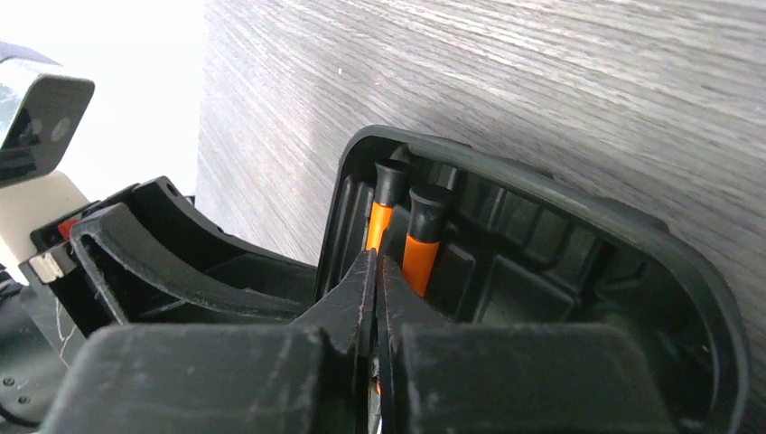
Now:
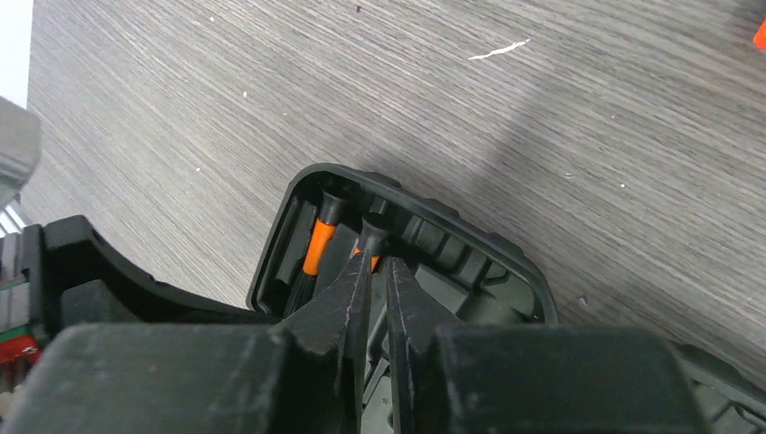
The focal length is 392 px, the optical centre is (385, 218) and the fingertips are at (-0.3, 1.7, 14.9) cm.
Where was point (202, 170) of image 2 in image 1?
[305, 164]
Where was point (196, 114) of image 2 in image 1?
[300, 104]
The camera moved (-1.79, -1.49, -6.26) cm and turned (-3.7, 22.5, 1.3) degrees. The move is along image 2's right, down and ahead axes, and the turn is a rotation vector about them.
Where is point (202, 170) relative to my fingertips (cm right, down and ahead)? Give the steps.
Match in image 1: (305, 164)
Lens distortion: small
Without the rotation = (305, 164) rotated by (3.7, -22.5, -1.3) degrees = (116, 129)
Shift in x = 116 - 202 = -86 px
Pixels from centre = 116 - 385 = -269 px
Depth = (focal length × move right - pixels from centre × move ahead) / shift = (392 × (-1.79) - (-269) × (-6.26)) / (-86) = (-701.68 - 1683.94) / (-86) = -2385.62 / (-86) = 27.7 cm
Right of the camera = (x - centre x) × depth / focal length = (202 - 385) × 27.7 / 392 = -12.9 cm
Down from the camera = (y - centre y) × depth / focal length = (170 - 218) × 27.7 / 392 = -3.4 cm
Offset = (right, down, depth) - fingertips = (-12.9, -3.4, 27.7) - (-0.3, 1.7, 14.9) = (-12.6, -5.1, 12.8) cm
Would closing now pinch that exact spot? no
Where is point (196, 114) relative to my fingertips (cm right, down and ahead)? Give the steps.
Match in image 1: (300, 104)
Lens distortion: small
Without the rotation = (300, 104) rotated by (3.7, -22.5, -1.3) degrees = (105, 55)
Shift in x = 105 - 196 = -91 px
Pixels from centre = 105 - 385 = -280 px
Depth = (focal length × move right - pixels from centre × move ahead) / shift = (392 × (-1.79) - (-280) × (-6.26)) / (-91) = (-701.68 - 1752.8) / (-91) = -2454.48 / (-91) = 27.0 cm
Right of the camera = (x - centre x) × depth / focal length = (196 - 385) × 27.0 / 392 = -13.0 cm
Down from the camera = (y - centre y) × depth / focal length = (114 - 218) × 27.0 / 392 = -7.2 cm
Offset = (right, down, depth) - fingertips = (-13.0, -7.2, 27.0) - (-0.3, 1.7, 14.9) = (-12.7, -8.9, 12.1) cm
Would closing now pinch that exact spot? no
